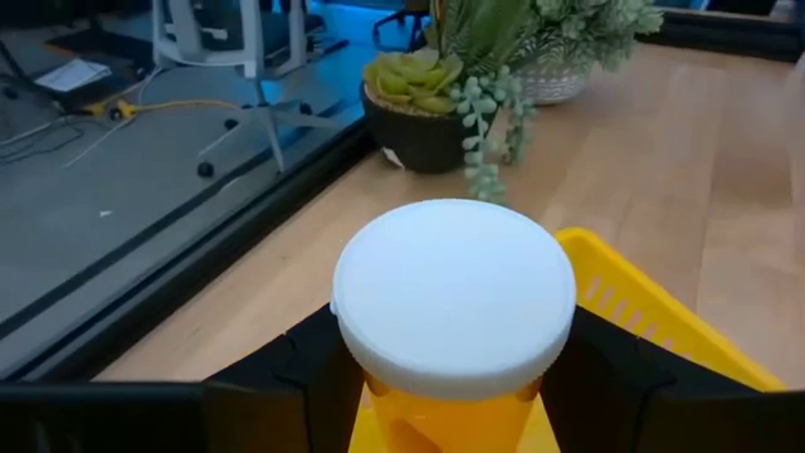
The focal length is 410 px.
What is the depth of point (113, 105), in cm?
232.7
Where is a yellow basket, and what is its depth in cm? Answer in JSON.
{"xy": [619, 295], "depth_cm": 15.8}
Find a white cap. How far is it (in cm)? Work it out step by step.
Pixel: (454, 291)
Endpoints: (333, 289), (573, 310)
Size in the image = sqrt((573 - 333)**2 + (310 - 289)**2) = 241 px
Physical size ~ 4.1 cm
Distance = focal length * physical size / size in the image = 410 * 4.1 / 241 = 7.0 cm
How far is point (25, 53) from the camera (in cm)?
282.9
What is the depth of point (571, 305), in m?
0.068
